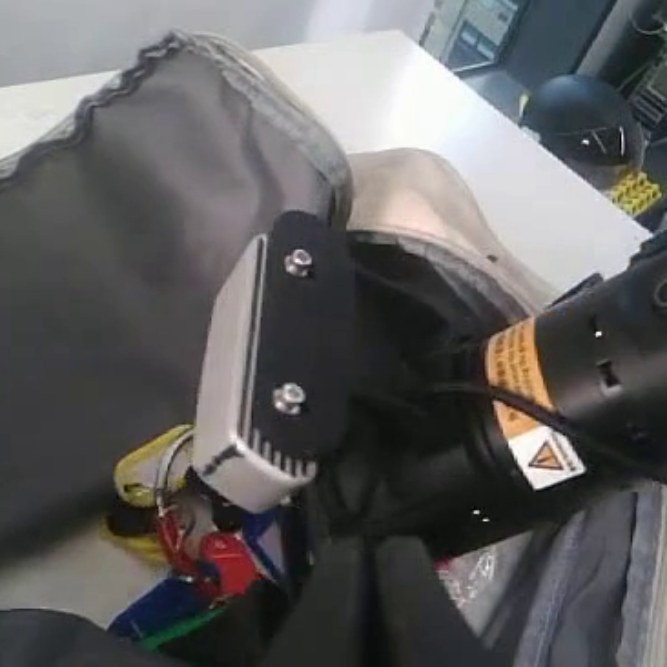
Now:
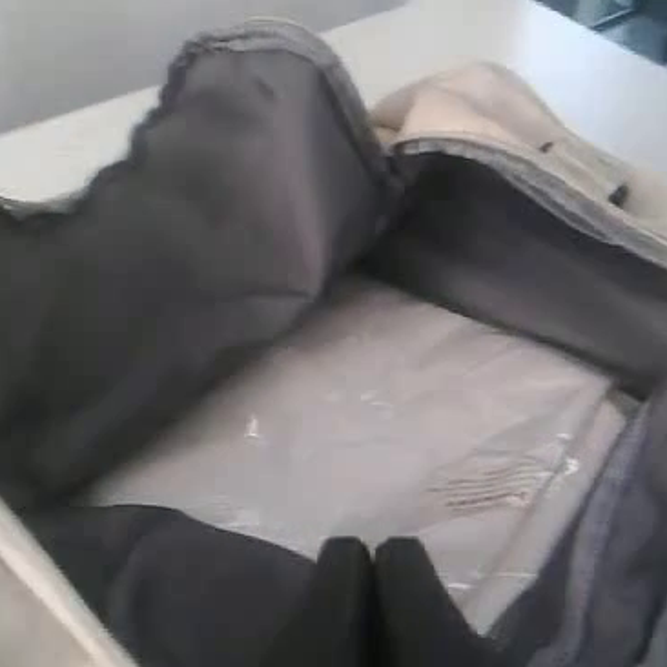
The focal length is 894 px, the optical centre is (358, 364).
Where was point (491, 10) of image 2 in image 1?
[390, 59]
